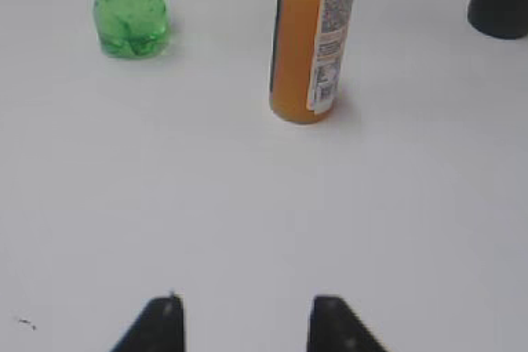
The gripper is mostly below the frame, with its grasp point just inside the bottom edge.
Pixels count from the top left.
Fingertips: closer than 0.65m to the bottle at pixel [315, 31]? yes
